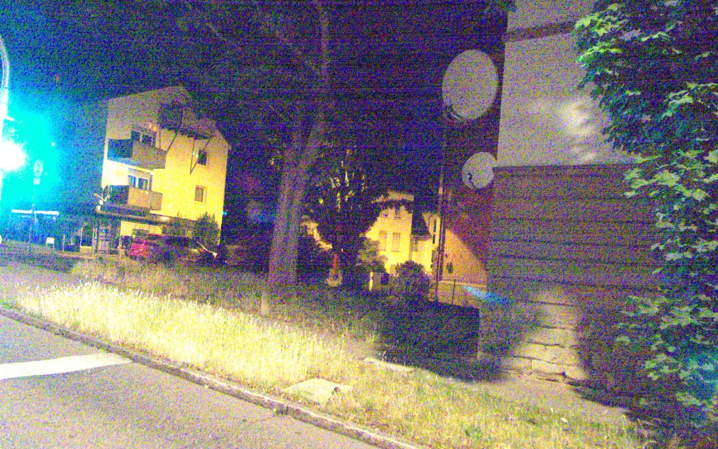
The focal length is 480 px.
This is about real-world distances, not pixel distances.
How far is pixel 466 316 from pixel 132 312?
32.3 ft

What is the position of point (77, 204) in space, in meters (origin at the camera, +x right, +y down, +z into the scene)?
(-17.81, -1.25, 29.27)

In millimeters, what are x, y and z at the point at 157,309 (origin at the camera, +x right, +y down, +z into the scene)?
(-3226, 1304, 7445)

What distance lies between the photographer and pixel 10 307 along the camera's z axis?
275 inches

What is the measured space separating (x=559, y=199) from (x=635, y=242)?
108 centimetres

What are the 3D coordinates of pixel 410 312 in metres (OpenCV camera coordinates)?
(1.36, 2.31, 13.12)

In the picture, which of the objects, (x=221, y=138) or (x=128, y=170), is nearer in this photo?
(x=128, y=170)

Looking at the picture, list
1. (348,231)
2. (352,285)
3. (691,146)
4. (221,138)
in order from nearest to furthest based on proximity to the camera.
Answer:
(691,146)
(352,285)
(348,231)
(221,138)

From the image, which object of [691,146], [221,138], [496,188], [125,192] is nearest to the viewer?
[691,146]

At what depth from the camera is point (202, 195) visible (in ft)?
119

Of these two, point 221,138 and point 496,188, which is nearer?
point 496,188

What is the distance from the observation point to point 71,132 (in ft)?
99.2

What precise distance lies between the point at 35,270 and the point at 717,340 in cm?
1419

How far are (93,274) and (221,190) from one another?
26.0 meters

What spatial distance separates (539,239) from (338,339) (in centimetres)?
354

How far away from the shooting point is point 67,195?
2954cm

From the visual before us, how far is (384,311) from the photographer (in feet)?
40.7

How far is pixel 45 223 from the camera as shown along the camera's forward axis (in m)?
30.6

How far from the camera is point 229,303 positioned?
1016cm

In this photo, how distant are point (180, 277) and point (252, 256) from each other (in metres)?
7.16

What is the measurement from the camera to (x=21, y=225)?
3192cm

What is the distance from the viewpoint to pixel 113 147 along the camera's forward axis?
2880cm

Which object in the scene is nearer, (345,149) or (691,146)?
(691,146)
